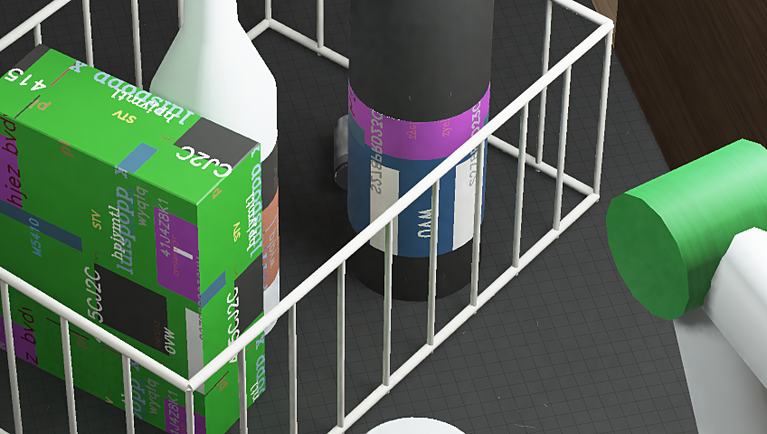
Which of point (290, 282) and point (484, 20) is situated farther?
point (290, 282)

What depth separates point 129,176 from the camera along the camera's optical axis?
5.739 feet

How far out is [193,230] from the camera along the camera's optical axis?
1745mm

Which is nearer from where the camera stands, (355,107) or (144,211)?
(144,211)

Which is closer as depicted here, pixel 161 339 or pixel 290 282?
pixel 161 339

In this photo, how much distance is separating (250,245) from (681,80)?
896 millimetres

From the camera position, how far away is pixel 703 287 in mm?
1502

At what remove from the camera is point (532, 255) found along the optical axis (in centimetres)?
199.3

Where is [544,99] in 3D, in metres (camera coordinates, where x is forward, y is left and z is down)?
(2.017, -0.106, -0.077)

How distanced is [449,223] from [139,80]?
26.2 cm

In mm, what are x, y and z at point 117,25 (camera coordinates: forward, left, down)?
(2166, 188, -135)

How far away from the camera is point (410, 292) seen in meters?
1.964

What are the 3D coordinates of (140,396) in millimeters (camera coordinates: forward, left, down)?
(1877, 149, 110)

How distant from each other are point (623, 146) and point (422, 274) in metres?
0.206

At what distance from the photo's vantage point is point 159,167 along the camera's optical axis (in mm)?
1751

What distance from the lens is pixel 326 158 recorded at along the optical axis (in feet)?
6.784

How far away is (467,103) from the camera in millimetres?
1867

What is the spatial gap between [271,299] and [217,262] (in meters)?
0.156

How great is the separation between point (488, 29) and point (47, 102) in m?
0.270

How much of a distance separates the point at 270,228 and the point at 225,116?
0.363 ft

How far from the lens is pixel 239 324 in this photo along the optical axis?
184.0cm
